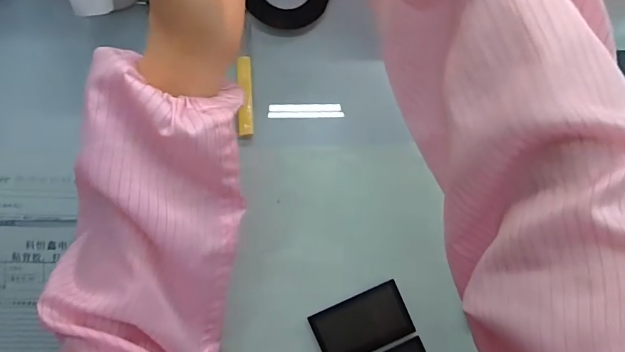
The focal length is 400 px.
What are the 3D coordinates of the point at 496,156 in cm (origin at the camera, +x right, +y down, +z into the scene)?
(9.8, -1.0, 21.2)

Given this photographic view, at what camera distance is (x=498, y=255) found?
0.711 ft

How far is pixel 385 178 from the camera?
14.31 inches

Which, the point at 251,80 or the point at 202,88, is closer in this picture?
the point at 202,88

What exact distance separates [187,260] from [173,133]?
0.088 metres

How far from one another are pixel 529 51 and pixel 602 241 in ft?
0.313

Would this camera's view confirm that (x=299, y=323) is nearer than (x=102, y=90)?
No

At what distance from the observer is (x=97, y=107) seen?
0.697 feet

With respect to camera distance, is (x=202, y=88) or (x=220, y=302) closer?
(x=202, y=88)

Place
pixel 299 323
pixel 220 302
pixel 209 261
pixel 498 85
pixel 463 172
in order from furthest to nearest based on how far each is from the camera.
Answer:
1. pixel 299 323
2. pixel 220 302
3. pixel 209 261
4. pixel 463 172
5. pixel 498 85

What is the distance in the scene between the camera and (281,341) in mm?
350

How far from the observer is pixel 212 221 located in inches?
10.23

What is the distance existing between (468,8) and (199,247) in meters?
0.206

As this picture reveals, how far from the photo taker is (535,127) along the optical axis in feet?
0.633

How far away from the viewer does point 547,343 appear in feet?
0.606

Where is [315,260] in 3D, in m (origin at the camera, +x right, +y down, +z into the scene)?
(0.003, 0.077, 0.357)

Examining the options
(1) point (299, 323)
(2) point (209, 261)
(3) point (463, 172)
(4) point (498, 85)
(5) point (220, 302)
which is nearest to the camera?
(4) point (498, 85)

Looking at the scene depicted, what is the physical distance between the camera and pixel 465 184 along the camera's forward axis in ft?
0.763

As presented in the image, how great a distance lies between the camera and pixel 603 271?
0.599 ft

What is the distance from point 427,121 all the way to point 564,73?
0.287 ft

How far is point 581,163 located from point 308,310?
0.244 m

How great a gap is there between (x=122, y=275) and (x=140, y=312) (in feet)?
0.090

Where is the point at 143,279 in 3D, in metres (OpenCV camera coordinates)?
(-0.109, 0.067, 0.255)
